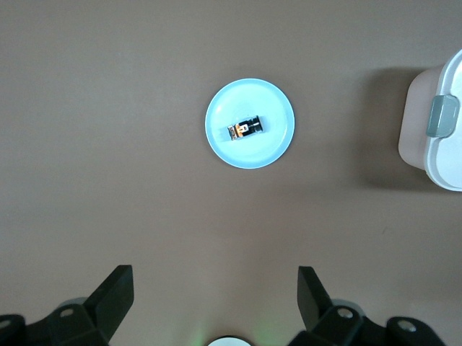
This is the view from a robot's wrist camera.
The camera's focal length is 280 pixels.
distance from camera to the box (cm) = 43.6
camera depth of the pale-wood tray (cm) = pale-wood tray not found
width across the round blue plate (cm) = 18.5
